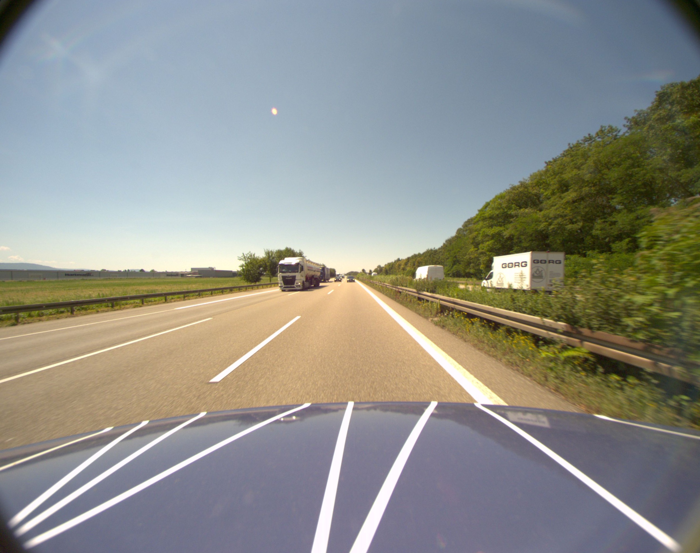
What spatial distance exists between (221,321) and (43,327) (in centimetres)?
676

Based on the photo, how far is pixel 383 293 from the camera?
64.7 ft

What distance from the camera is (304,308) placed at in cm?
1263

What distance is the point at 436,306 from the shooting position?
366 inches

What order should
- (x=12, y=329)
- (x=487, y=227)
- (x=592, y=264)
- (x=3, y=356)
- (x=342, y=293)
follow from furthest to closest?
(x=487, y=227) → (x=342, y=293) → (x=592, y=264) → (x=12, y=329) → (x=3, y=356)

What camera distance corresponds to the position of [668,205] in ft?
83.1

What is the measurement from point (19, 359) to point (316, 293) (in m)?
18.9

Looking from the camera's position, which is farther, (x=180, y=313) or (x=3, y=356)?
(x=180, y=313)

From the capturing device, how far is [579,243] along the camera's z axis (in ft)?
114

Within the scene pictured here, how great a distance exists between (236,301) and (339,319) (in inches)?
447

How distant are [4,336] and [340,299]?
1355cm

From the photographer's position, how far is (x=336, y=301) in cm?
1553

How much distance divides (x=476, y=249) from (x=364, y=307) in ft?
159

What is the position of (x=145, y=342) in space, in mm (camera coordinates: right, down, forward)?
(-5662, 1733, 6746)

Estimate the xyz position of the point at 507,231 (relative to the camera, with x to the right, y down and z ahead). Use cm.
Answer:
(2944, -905, 4641)

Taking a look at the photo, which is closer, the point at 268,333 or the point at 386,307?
the point at 268,333

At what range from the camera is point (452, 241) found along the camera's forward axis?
74.1 m

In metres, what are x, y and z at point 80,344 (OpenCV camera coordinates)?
(-7.31, 1.76, 6.62)

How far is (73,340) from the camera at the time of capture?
728 cm

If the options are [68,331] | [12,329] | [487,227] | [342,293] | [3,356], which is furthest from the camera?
[487,227]

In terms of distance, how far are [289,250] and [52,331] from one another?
65458mm

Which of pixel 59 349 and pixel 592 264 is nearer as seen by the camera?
pixel 59 349

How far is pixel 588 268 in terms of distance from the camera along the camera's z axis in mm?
13509
